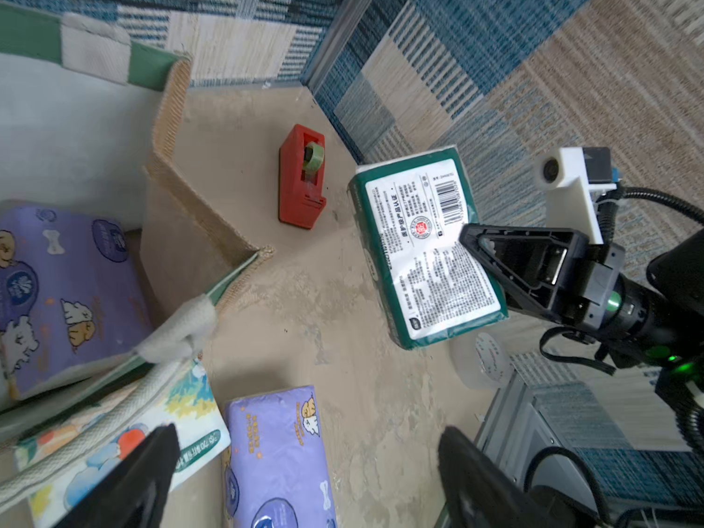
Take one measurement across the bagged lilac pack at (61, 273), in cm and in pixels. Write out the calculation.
Real span ≈ 13.8 cm
Opposite edges: (46, 206), (86, 377)
Apparent span = √((86 - 46)² + (377 - 206)²) = 176 px
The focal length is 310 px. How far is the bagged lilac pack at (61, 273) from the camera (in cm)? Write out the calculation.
Distance from the camera = focal length × real span / apparent span = 310 × 13.8 / 176 = 24.3 cm
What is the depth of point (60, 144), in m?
0.256
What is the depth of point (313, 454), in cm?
31.8
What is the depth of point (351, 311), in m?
0.488
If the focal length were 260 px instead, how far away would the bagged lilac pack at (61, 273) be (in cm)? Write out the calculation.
Distance from the camera = focal length × real span / apparent span = 260 × 13.8 / 176 = 20.4 cm
